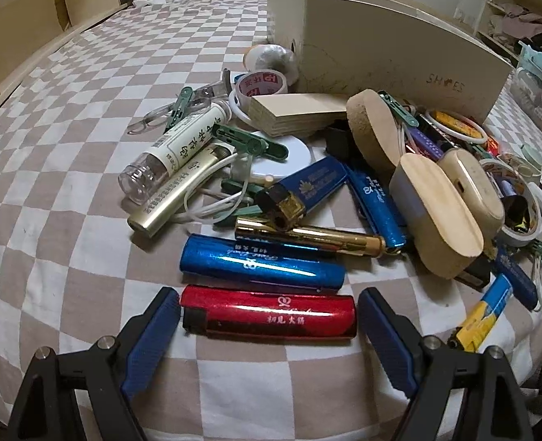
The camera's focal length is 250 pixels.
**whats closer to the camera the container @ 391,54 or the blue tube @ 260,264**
The blue tube is nearer the lens.

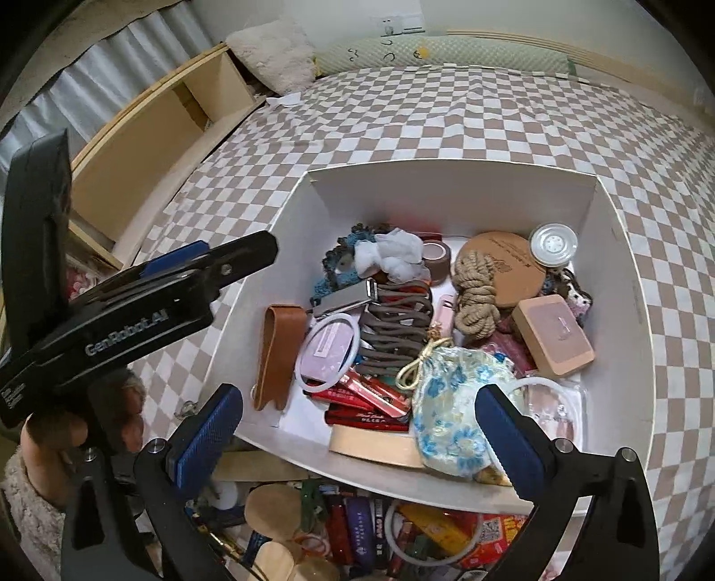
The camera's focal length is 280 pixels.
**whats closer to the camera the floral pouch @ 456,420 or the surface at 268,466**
The floral pouch @ 456,420 is nearer the lens.

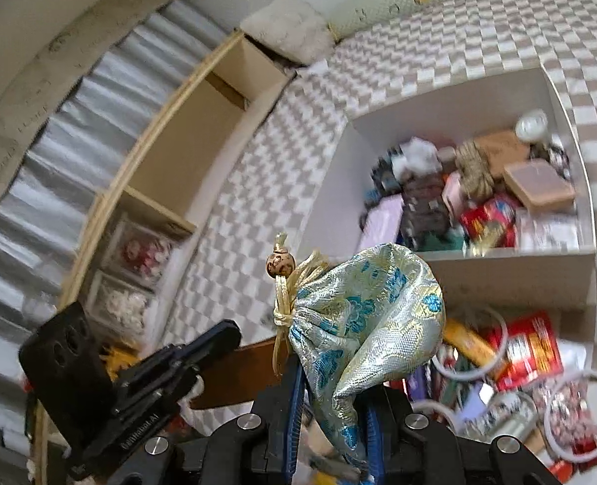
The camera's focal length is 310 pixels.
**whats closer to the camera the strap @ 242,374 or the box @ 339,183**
The strap is nearer the lens.

